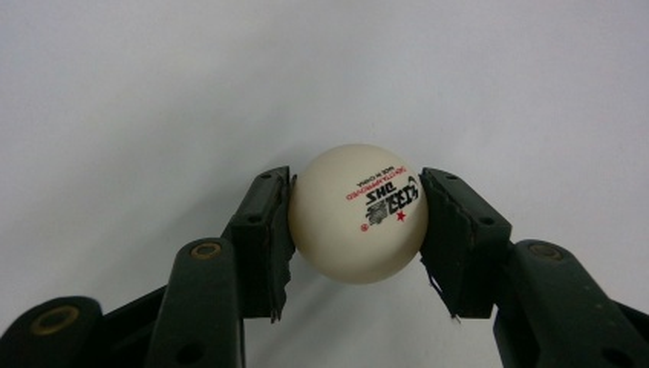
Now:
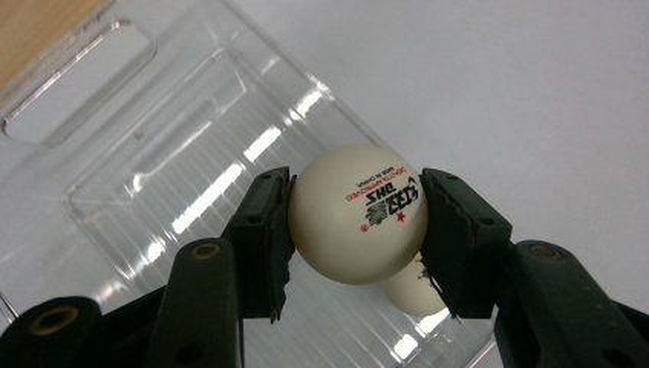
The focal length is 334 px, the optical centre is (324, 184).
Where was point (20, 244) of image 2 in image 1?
out of view
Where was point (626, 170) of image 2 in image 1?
out of view
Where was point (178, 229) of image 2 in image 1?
out of view
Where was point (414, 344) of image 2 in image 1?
out of view
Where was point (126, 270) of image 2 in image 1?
out of view
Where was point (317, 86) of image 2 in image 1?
out of view
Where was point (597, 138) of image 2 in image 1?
out of view
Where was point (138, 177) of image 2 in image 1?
out of view
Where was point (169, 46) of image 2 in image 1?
out of view
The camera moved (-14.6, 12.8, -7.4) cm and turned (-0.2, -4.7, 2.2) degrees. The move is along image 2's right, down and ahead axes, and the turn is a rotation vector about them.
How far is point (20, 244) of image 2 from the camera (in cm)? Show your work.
In image 1: out of view, so can't triangulate
Estimated depth: about 21.3 cm
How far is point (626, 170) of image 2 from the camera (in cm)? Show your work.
In image 1: out of view, so can't triangulate
Estimated depth: about 20.0 cm
